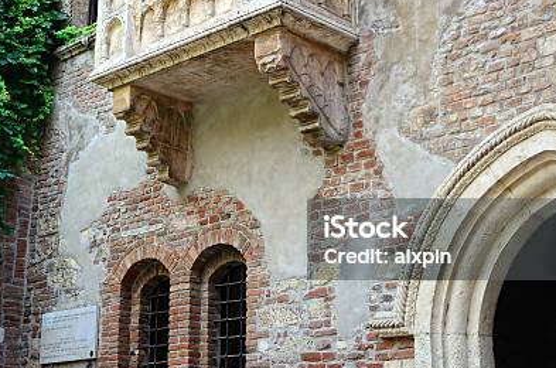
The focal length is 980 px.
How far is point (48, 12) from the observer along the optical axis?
1127 centimetres

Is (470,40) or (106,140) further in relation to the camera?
(106,140)

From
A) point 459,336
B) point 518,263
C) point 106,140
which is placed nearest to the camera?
point 459,336

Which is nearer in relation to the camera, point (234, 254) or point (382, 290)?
point (382, 290)

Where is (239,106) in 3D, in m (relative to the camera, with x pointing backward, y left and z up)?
(-8.79, 0.34, 0.69)

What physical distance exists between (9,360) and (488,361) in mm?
5478

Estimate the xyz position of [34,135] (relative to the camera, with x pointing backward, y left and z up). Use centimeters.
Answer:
(-1083, 271, 54)

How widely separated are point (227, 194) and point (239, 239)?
1.60 feet

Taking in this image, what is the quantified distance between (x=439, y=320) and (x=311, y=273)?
1.23 metres

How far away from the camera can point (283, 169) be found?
827 cm

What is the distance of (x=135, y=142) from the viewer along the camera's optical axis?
9.75 m

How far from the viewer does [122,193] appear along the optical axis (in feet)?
32.1

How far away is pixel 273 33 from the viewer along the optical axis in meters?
7.47

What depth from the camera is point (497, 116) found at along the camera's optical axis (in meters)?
6.96

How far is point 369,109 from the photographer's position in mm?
7774

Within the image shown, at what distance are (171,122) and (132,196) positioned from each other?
1025mm

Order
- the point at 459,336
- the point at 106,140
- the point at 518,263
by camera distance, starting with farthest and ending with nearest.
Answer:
the point at 106,140 → the point at 518,263 → the point at 459,336

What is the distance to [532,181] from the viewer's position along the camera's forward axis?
675cm

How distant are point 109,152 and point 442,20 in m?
4.04

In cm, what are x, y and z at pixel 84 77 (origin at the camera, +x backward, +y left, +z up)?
(-1059, 211, 116)

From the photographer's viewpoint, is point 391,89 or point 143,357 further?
point 143,357

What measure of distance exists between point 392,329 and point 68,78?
5319 mm

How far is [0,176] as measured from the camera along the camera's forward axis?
33.7 feet
